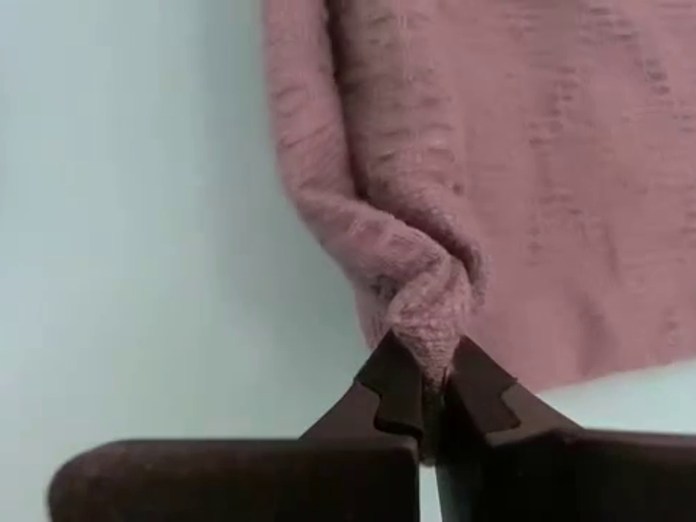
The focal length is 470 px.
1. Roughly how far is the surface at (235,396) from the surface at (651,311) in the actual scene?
16.7 cm
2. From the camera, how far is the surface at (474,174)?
17.0 cm
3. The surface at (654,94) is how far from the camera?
18.6 cm
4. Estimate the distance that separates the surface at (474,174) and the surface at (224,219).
10.0 cm
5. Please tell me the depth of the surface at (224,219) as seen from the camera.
19.3 cm
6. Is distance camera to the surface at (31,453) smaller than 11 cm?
no
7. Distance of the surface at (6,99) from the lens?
19.4 cm
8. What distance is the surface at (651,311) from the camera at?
17.9 cm
